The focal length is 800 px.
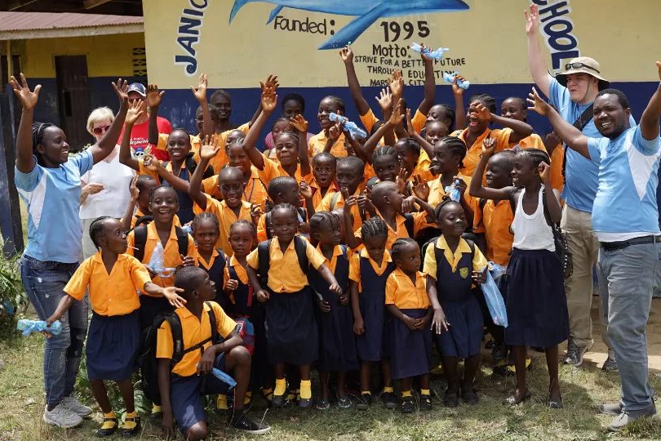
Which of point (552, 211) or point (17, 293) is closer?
point (552, 211)

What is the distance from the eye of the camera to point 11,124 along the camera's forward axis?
7692mm

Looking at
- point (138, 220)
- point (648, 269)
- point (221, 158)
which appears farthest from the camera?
point (221, 158)

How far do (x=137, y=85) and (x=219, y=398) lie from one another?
8.80 feet

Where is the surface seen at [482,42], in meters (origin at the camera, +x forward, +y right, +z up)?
(6.63, 1.27, 1.48)

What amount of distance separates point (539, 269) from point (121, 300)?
7.48ft

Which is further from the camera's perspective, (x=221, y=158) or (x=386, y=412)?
(x=221, y=158)

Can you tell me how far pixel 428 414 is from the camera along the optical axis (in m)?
4.43

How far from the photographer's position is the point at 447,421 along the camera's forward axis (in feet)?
14.2

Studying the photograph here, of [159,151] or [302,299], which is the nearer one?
[302,299]

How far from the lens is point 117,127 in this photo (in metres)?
4.79

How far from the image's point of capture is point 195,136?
19.9 ft

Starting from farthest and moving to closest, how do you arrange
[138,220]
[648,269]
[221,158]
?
1. [221,158]
2. [138,220]
3. [648,269]

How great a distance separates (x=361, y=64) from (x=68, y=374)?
3.79 metres

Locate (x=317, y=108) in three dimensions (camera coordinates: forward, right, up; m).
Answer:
(7.27, -0.12, 1.02)

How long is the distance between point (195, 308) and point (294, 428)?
2.77 feet

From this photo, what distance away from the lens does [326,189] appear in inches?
202

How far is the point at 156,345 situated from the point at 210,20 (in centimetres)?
414

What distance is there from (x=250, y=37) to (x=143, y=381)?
3997 mm

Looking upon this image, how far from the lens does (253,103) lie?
754cm

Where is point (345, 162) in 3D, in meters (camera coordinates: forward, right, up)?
(4.82, 0.09, 0.35)

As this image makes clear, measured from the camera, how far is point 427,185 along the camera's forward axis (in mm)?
4923

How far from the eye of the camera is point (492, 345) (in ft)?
17.6
